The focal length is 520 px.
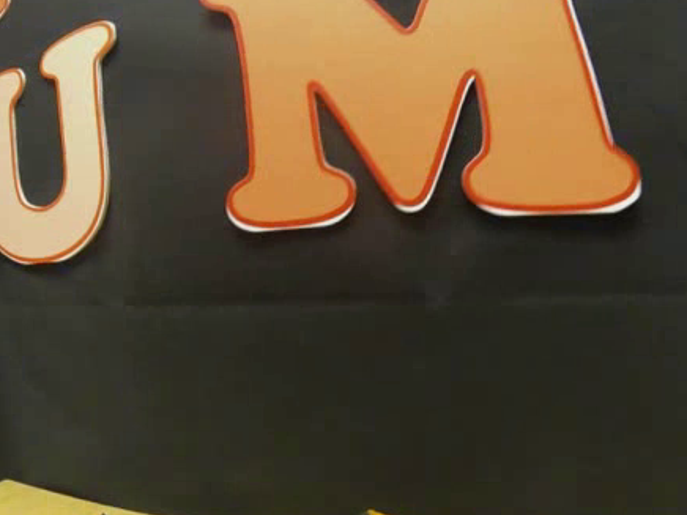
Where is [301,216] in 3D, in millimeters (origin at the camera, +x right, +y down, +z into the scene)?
(-35, -40, 431)

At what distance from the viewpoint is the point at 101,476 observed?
509 mm

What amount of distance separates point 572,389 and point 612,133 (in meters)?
0.24

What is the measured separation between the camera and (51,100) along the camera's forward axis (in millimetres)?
500

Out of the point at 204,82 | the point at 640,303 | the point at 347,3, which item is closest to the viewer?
the point at 640,303

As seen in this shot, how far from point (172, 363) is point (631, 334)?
1.422 ft

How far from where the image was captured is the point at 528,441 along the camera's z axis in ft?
1.30

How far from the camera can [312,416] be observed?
0.44 metres

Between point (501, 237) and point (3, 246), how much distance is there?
565 millimetres

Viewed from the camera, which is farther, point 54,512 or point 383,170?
point 54,512

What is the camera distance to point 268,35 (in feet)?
1.39

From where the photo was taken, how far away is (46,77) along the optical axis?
500 mm

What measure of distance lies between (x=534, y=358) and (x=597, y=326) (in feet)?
0.20

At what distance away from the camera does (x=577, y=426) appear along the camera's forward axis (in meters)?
0.39

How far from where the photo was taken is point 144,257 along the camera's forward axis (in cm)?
47.5

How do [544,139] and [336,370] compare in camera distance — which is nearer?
[544,139]

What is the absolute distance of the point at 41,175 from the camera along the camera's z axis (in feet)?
1.67

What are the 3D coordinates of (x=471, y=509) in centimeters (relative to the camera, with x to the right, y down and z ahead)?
(13.5, 26.0, 41.1)

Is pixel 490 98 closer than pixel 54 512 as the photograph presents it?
Yes

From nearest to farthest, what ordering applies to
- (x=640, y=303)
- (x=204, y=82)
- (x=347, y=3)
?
(x=640, y=303) < (x=347, y=3) < (x=204, y=82)

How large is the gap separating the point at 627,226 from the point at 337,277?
25.4 cm

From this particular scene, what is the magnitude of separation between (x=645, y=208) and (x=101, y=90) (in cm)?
54.1

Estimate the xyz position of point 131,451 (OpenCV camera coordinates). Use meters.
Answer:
(-0.234, 0.250, 0.495)
